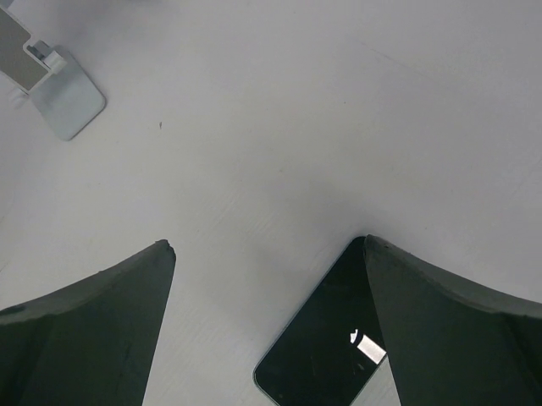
the phone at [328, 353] distance from viewpoint: 0.252 m
side offset from the jaws to the phone: right 0.044 m
